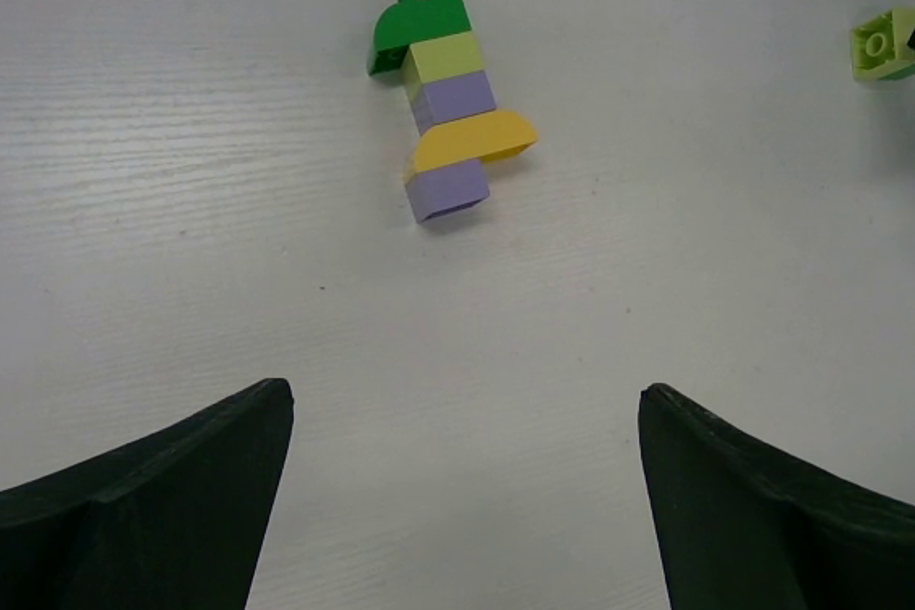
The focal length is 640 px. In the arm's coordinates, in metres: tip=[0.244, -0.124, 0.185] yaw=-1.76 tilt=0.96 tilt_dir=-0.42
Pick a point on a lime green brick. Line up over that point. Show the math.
Lime green brick: pixel (881, 54)
Spot straight below the gripper: (367, 371)
Error right in the image ≈ 0.299 m
Error up in the image ≈ 0.189 m
Image right, in the arm's axes = (cos(yaw), sin(yaw)) = (cos(-1.76), sin(-1.76)) = (-0.188, -0.982)
Image up, in the arm's axes = (-sin(yaw), cos(yaw)) = (0.982, -0.188)
Move = error right × image right + error up × image up = 0.299 × (-0.188, -0.982) + 0.189 × (0.982, -0.188) = (0.129, -0.329) m
Target = tip + move = (0.244, -0.124) + (0.129, -0.329) = (0.373, -0.453) m
Length of the move = √(0.129² + (-0.329)²) = 0.353 m
Lined up before the move (within 0.02 m)? 0.353 ≥ 0.02, so no
